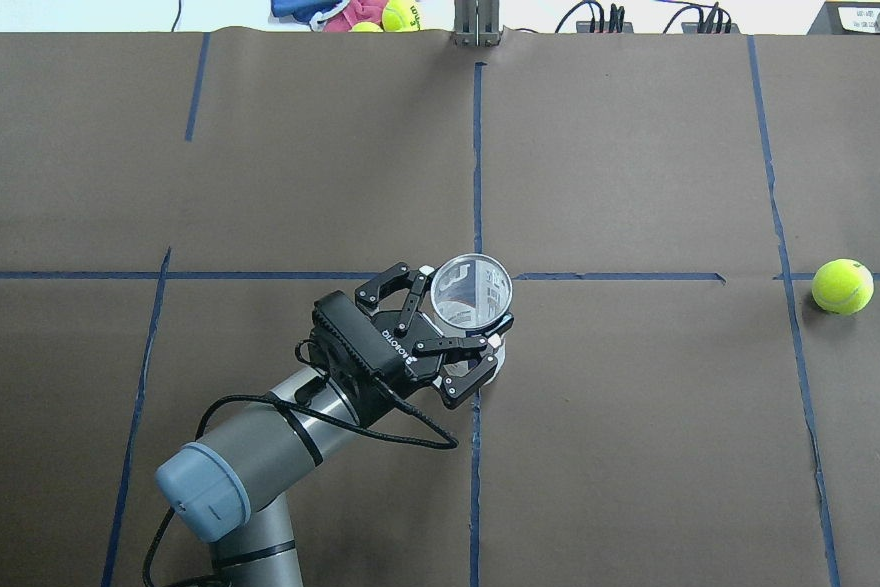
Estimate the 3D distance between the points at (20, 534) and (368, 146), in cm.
63.2
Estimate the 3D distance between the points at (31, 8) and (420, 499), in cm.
110.5
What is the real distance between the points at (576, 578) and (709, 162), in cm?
58.6
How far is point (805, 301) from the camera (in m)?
0.888
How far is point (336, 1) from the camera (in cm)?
115.8
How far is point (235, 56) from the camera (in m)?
1.009
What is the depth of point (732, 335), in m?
0.869
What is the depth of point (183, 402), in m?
0.828
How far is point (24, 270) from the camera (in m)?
0.893
